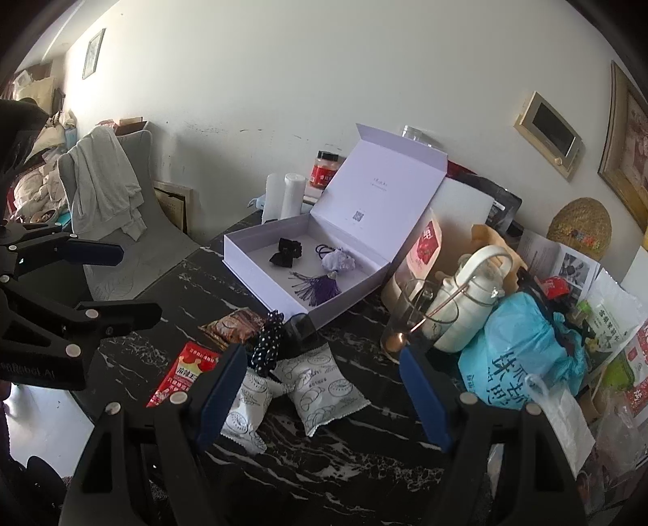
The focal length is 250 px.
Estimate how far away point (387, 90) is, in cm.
52.7
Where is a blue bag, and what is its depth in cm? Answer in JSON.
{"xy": [516, 344], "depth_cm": 24.9}
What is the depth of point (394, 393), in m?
0.316
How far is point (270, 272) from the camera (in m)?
0.456
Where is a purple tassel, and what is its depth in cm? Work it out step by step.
Location: (318, 289)
Endpoints: (296, 289), (338, 288)
Size in pixels = sqrt((338 - 296)^2 + (289 - 288)^2) = 42 px
Actual size: about 7.5 cm
Depth = focal length * actual size / size in pixels = 250 * 7.5 / 42 = 44.6 cm
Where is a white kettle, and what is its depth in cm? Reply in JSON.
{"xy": [476, 302], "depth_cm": 32.0}
